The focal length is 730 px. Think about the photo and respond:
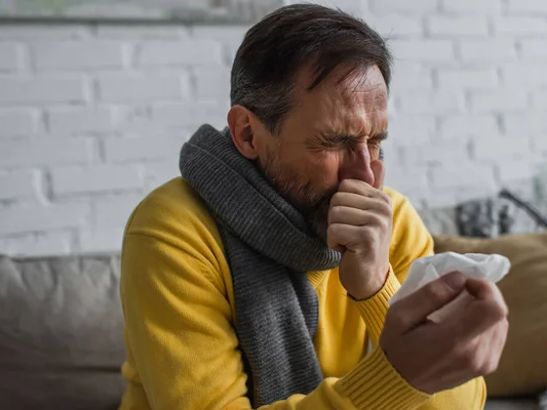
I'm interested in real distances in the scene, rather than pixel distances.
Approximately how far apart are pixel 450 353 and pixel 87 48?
50.7 inches

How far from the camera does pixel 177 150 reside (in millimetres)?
1880

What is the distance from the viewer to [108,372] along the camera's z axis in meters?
1.48

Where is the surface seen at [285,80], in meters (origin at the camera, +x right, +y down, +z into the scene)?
(0.02, -0.19, 1.09)

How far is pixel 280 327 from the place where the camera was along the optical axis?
1.13m

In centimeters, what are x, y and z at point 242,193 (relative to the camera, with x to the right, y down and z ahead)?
(-5, -2, 112)

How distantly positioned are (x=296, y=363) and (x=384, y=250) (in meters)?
0.24

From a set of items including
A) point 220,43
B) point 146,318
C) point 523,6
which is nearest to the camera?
point 146,318

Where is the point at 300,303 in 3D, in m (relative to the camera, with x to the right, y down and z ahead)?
(0.04, 0.16, 1.19)

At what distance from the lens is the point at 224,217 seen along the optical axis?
1.12 meters

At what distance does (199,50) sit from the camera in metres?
1.89

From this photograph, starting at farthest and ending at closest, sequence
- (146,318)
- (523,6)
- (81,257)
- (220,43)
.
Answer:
1. (523,6)
2. (220,43)
3. (81,257)
4. (146,318)

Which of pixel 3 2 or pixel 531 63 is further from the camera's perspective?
pixel 531 63

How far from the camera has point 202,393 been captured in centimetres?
101

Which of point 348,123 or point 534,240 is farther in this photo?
point 534,240

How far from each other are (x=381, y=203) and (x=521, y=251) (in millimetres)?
767

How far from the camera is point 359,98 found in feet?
3.51

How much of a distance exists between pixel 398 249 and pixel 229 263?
351mm

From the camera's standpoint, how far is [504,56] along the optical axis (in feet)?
7.56

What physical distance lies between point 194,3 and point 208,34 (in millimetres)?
86

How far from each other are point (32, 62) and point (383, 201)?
1.05 metres

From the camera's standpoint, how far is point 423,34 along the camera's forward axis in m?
2.18

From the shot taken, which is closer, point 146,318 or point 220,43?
point 146,318
